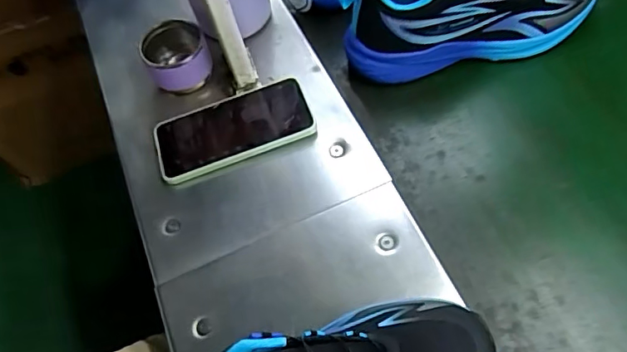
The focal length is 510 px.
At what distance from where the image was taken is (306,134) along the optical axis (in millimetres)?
514

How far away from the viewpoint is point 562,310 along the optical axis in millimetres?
426

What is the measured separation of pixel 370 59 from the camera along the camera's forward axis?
1.802ft

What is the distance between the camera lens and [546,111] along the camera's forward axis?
53.1 cm

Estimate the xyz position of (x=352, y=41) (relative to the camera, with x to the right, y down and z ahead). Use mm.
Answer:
(43, -146, 552)

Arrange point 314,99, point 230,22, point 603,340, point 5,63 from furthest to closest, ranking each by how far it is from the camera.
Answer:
1. point 5,63
2. point 314,99
3. point 230,22
4. point 603,340

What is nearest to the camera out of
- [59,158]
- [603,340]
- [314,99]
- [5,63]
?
[603,340]

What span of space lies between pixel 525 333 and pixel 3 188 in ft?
4.524

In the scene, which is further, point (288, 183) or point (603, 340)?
point (288, 183)

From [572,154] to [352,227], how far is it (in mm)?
231

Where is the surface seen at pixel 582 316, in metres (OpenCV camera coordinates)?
(0.221, 0.116, 0.421)

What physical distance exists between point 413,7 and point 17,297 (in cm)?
124.6

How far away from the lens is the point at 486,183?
0.492m

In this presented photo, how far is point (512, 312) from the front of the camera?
429mm

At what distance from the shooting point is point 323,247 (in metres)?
0.462

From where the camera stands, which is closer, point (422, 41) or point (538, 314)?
point (538, 314)

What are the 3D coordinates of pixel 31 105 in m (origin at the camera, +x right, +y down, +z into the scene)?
(-0.622, -0.157, 1.128)

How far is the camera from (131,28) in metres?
0.648

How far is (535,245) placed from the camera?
45.7 centimetres

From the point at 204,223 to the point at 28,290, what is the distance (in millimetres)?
1050

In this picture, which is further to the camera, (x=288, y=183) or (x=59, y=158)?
(x=59, y=158)

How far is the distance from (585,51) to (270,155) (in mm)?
361

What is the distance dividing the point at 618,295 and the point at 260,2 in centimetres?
46.4
